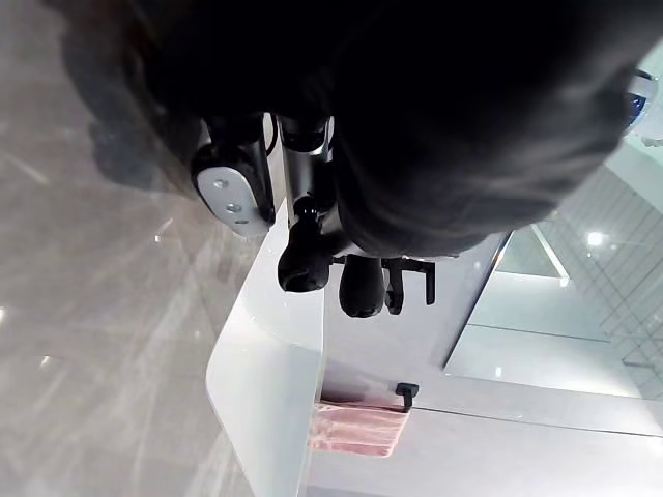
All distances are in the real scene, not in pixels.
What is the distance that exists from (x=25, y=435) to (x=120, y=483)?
35mm

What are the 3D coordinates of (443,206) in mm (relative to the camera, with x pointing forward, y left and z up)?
(60, -20, 10)

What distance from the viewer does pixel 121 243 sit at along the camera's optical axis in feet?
0.211

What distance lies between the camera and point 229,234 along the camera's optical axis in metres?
0.119

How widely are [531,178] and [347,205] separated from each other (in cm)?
3.6

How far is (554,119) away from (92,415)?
0.319 feet

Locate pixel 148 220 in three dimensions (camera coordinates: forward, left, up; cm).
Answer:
(7.2, 4.4, 0.9)

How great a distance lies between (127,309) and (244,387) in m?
0.116

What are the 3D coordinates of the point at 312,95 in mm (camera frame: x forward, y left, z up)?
(67, 6, 35)

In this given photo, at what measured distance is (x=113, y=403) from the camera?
6.8 centimetres

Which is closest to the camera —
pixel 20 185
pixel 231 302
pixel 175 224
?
pixel 20 185

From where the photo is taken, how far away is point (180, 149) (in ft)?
0.277

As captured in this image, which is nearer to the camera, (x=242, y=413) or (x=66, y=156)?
(x=66, y=156)

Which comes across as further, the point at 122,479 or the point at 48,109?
the point at 122,479

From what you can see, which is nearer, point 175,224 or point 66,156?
point 66,156

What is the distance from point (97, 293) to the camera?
0.060 m

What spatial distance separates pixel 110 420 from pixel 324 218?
0.072 meters

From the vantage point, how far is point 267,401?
0.613 ft

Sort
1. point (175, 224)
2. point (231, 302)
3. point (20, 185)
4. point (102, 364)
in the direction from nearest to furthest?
point (20, 185) < point (102, 364) < point (175, 224) < point (231, 302)

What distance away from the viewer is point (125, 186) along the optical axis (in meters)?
0.063

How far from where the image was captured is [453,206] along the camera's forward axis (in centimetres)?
5.9

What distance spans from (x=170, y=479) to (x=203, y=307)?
0.054 meters

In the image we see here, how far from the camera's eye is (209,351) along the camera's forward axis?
12.3cm
